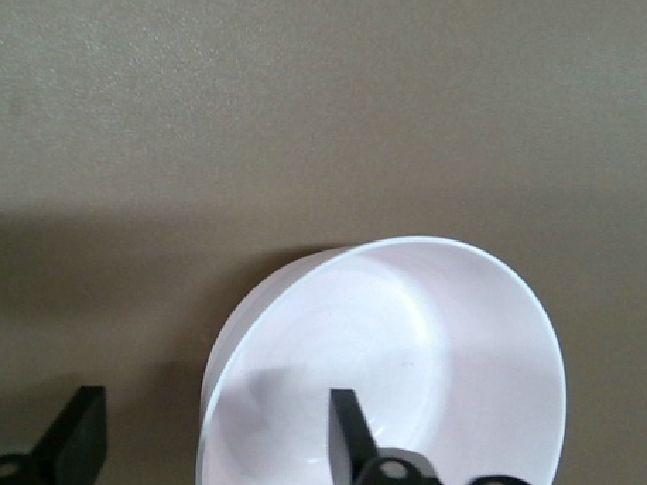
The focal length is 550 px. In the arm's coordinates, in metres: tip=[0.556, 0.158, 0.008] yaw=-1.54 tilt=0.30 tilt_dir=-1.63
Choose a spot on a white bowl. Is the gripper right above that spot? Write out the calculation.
White bowl: pixel (421, 324)
Spot straight below the gripper: (203, 384)
Error right in the image ~ 0.080 m
Error up in the image ~ 0.013 m
Image right, in the arm's axes = (cos(yaw), sin(yaw)) = (cos(-1.54), sin(-1.54)) = (0.031, -1.000)
Image up, in the arm's axes = (-sin(yaw), cos(yaw)) = (1.000, 0.031)
Move = error right * image right + error up * image up = 0.080 * (0.031, -1.000) + 0.013 * (1.000, 0.031) = (0.015, -0.080) m
Target = tip + move = (0.556, 0.158) + (0.015, -0.080) = (0.571, 0.078) m
Length of the move = sqrt(0.015**2 + (-0.080)**2) = 0.081 m
Lined up (within 0.02 m)? 0.081 >= 0.02, so no
